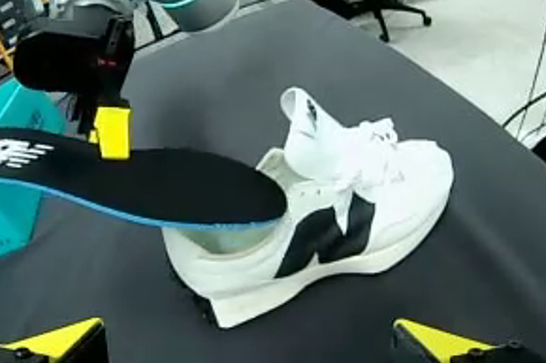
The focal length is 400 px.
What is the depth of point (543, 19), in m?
2.065
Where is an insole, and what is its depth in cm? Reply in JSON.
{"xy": [164, 187], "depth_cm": 27.6}
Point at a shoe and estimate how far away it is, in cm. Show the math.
Location: (369, 194)
Edges: (215, 322), (390, 125)
Size in the image = sqrt((390 - 215)^2 + (322 - 125)^2) = 264 px
True size ≈ 24.7 cm
Depth = focal length * true size / size in the image = 400 * 24.7 / 264 = 37.4 cm
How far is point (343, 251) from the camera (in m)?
0.339
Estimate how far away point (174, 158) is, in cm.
30.4
